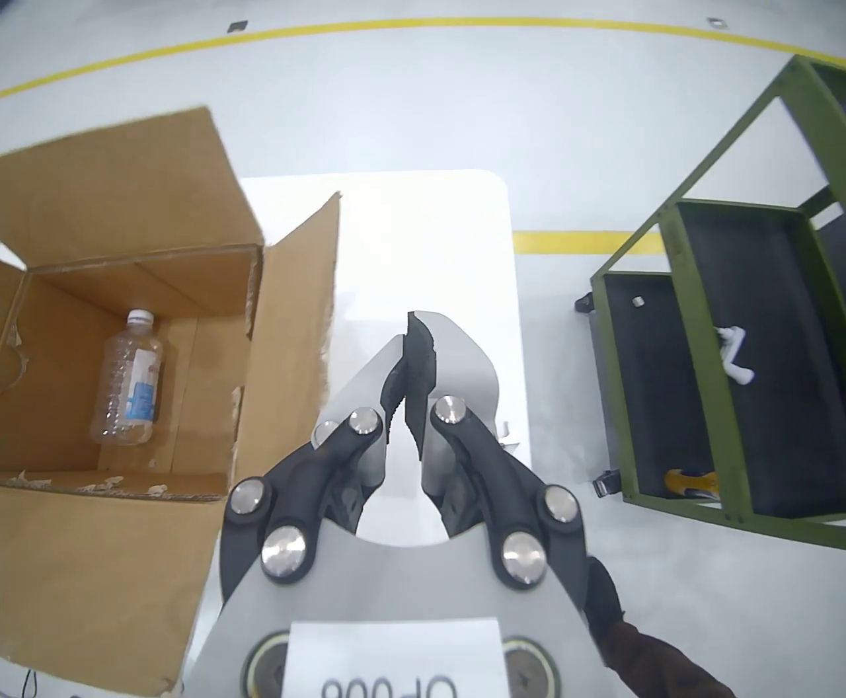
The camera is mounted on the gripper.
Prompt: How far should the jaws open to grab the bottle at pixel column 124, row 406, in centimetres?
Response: About 8 cm across.

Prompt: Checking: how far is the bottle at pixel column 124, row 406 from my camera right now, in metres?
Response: Roughly 0.40 m from the viewpoint.

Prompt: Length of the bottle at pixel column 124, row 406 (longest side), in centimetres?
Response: It's 18 cm long.

